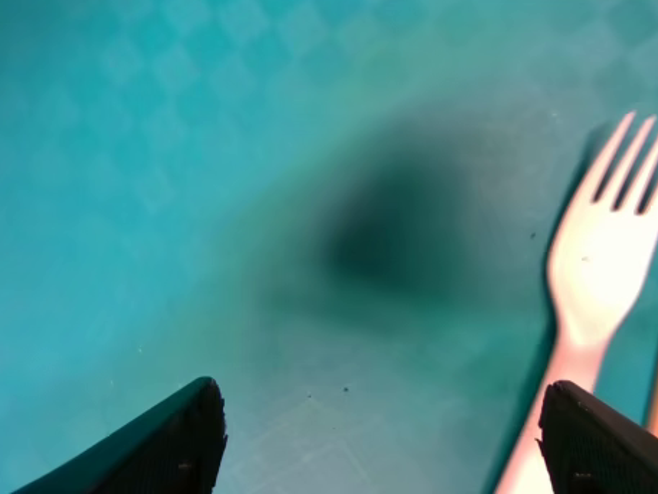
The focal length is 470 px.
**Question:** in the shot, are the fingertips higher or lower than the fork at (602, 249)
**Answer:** lower

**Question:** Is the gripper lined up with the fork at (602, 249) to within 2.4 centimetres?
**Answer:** no

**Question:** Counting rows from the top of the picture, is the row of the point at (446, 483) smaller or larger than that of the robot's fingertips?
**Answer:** larger

